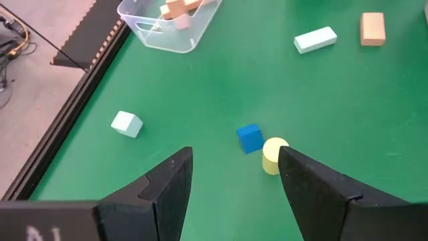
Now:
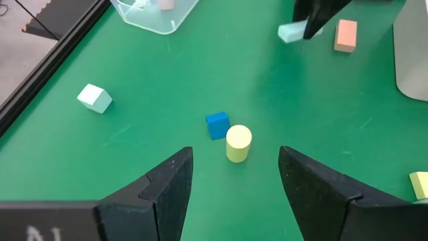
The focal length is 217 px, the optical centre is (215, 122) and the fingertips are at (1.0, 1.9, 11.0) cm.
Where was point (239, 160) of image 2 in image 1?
[275, 172]
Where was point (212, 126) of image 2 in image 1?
[244, 140]
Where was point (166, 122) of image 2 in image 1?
[198, 140]
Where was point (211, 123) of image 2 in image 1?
[243, 136]
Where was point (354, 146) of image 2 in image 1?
[399, 146]
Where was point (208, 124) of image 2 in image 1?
[239, 137]
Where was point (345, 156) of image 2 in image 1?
[392, 158]
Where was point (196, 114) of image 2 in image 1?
[226, 128]
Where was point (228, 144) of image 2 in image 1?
[264, 157]
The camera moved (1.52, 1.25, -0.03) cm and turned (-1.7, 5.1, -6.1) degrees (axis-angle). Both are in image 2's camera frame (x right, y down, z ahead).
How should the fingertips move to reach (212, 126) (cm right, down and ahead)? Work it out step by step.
Match in image 1: (244, 140)
Lens distortion: small
Corrected for the turn = (244, 140) rotated by (1.7, -5.1, 6.1) degrees = (223, 135)
Disparity in x = 223 - 212 = 11 px
Pixels from centre = 223 - 215 = 8 px
Depth = (focal length * move right - pixels from centre * move ahead) / disparity = (217 * 1.52 - 8 * (-0.03)) / 11 = (329.84 - (-0.24)) / 11 = 330.08 / 11 = 30.0 cm
Right of the camera = (x - centre x) * depth / focal length = (212 - 215) * 30.0 / 217 = -0.4 cm
Down from the camera = (y - centre y) * depth / focal length = (126 - 122) * 30.0 / 217 = 0.6 cm
From the fingertips = (right, down, depth) - fingertips = (-0.4, 0.6, 30.0) - (1.0, 1.9, 11.0) = (-1.4, -1.3, 19.0) cm
If I closed now, would that point be between the fingertips? no
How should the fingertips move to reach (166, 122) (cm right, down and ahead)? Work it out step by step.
Match in image 1: (198, 140)
Lens distortion: small, but the shift is too small to rely on once the turn is undone
Estimated depth ≈ 32.6 cm
Right of the camera = (x - centre x) * depth / focal length = (166 - 215) * 32.6 / 217 = -7.4 cm
Down from the camera = (y - centre y) * depth / focal length = (122 - 122) * 32.6 / 217 = 0.0 cm
From the fingertips = (right, down, depth) - fingertips = (-7.4, 0.0, 32.6) - (1.0, 1.9, 11.0) = (-8.4, -1.9, 21.6) cm
If I closed now, would that point be between the fingertips? no
